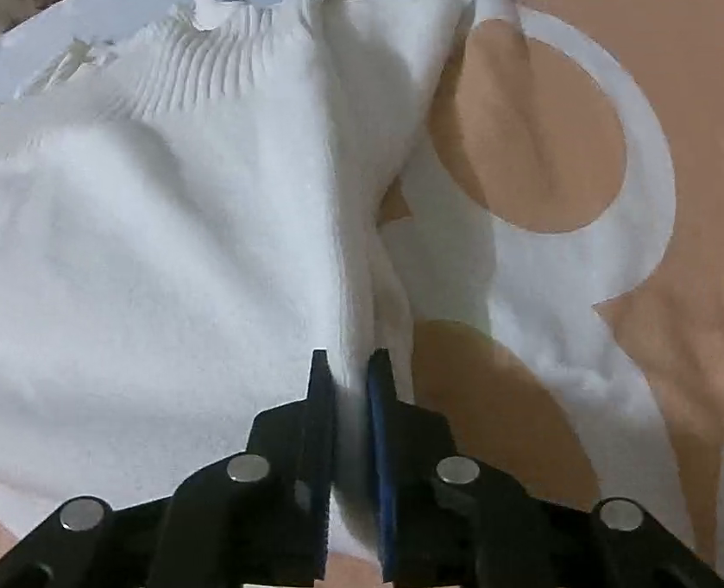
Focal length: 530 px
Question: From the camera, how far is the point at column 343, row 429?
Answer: From the lens, the point at column 343, row 429 is about 11.1 cm away.

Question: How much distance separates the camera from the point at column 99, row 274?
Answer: The point at column 99, row 274 lies at roughly 17.7 cm from the camera.

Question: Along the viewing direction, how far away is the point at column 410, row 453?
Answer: Looking through the camera, the point at column 410, row 453 is about 8.9 cm away.

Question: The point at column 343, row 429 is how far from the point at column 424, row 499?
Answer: Straight-line distance, the point at column 424, row 499 to the point at column 343, row 429: 3.4 cm.

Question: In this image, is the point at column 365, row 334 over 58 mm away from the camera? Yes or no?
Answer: yes

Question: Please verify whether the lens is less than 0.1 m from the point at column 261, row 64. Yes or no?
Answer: no

